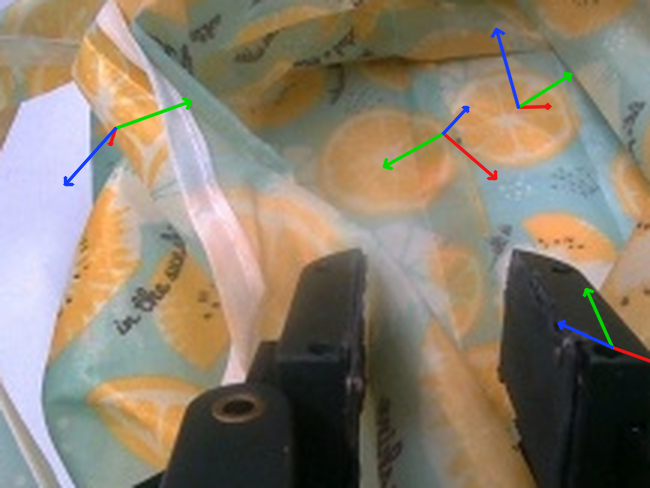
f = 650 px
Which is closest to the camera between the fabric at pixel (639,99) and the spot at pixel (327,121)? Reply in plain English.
The fabric at pixel (639,99) is the nearer one.
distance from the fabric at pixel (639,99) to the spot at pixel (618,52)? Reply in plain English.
Estimated: 0.8 inches.
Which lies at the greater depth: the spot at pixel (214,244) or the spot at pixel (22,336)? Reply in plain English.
I think the spot at pixel (22,336).
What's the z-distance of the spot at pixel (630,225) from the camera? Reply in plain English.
Maybe 7.9 inches.
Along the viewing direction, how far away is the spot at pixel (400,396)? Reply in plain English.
Roughly 3.7 inches.
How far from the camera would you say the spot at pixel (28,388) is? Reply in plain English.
8.2 inches.
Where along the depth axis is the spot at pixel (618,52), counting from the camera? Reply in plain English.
I'd say 8.4 inches.
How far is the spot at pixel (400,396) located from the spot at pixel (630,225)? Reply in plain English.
approx 5.5 inches
